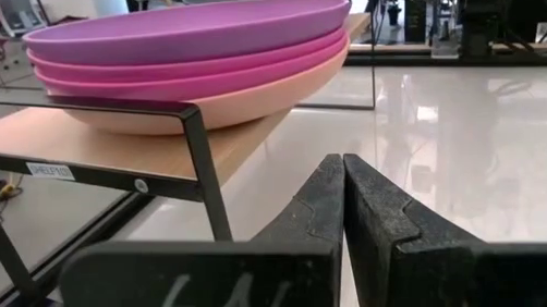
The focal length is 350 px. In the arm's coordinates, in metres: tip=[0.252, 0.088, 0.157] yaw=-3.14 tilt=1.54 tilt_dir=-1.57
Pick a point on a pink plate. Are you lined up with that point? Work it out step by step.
Pink plate: pixel (83, 73)
Spot straight below the gripper: below the image
Offset right in the image: about -0.110 m
Offset up in the image: about 0.058 m
Image right, in the arm's axes = (cos(yaw), sin(yaw)) = (cos(-3.14), sin(-3.14)) = (-1.000, -0.002)
Image up, in the arm's axes = (-sin(yaw), cos(yaw)) = (0.002, -1.000)
Move = offset right * image right + offset up * image up = -0.110 * (-1.000, -0.002) + 0.058 * (0.002, -1.000) = (0.110, -0.058) m
Goal = tip + move = (0.252, 0.088) + (0.110, -0.058) = (0.362, 0.030) m
Distance to move = sqrt(0.110^2 + (-0.058)^2) = 0.124 m
Lined up (within 0.02 m)? 0.124 >= 0.02, so no
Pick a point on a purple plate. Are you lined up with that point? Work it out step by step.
Purple plate: pixel (196, 33)
Spot straight below the gripper: below the image
Offset right in the image: about -0.054 m
Offset up in the image: about 0.056 m
Image right, in the arm's axes = (cos(yaw), sin(yaw)) = (cos(-3.14), sin(-3.14)) = (-1.000, -0.002)
Image up, in the arm's axes = (-sin(yaw), cos(yaw)) = (0.002, -1.000)
Move = offset right * image right + offset up * image up = -0.054 * (-1.000, -0.002) + 0.056 * (0.002, -1.000) = (0.054, -0.056) m
Goal = tip + move = (0.252, 0.088) + (0.054, -0.056) = (0.306, 0.032) m
Distance to move = sqrt(0.054^2 + (-0.056)^2) = 0.078 m
Lined up (within 0.02 m)? 0.078 >= 0.02, so no
